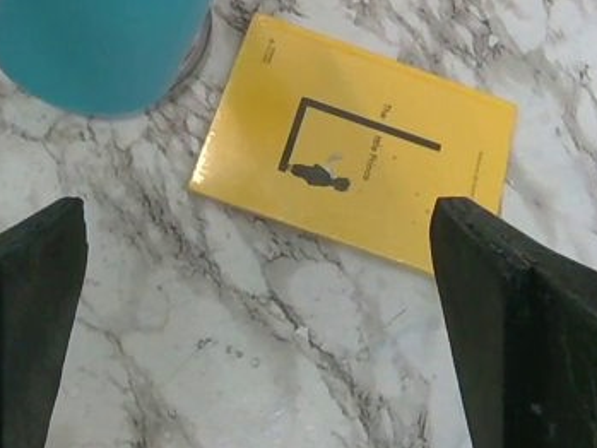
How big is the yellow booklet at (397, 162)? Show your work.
Real size ≈ 21.4 cm
Edges: (223, 100), (500, 200)
Apparent size = √((500 − 223)² + (200 − 100)²) = 294 px
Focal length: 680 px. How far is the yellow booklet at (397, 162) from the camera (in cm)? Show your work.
Distance = focal length × real size / apparent size = 680 × 21.4 / 294 = 49.5 cm
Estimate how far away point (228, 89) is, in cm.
49.1
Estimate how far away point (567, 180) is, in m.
0.521
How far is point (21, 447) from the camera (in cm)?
11.1
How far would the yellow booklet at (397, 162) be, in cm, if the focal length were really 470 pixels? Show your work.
Distance = focal length × real size / apparent size = 470 × 21.4 / 294 = 34.2 cm
